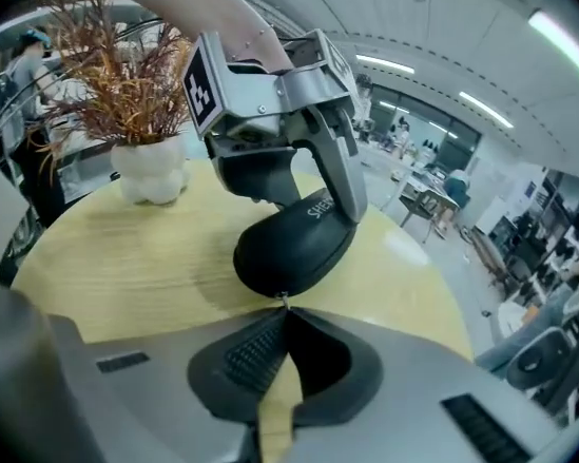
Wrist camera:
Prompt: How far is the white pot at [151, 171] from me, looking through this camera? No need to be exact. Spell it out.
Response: Fourteen centimetres

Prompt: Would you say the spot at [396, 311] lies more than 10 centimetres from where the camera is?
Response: Yes

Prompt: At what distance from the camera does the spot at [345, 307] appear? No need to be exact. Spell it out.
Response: Thirteen centimetres

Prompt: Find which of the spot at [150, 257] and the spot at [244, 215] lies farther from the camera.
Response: The spot at [244, 215]

